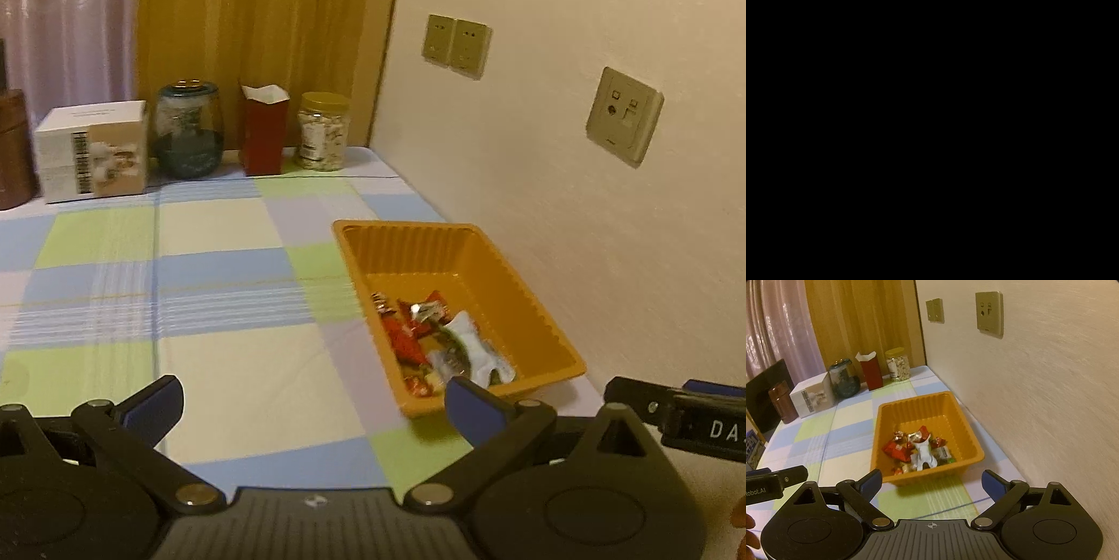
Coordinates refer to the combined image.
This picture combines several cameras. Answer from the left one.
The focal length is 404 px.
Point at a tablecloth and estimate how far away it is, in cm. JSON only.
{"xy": [229, 286], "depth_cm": 46.8}
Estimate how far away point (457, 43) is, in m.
0.54
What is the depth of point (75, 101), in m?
1.26
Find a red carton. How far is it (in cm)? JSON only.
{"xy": [262, 130], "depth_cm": 64.4}
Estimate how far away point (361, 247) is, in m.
0.49
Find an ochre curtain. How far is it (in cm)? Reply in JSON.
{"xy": [267, 16], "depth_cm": 63.0}
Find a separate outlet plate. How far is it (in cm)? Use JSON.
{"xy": [624, 114], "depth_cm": 30.5}
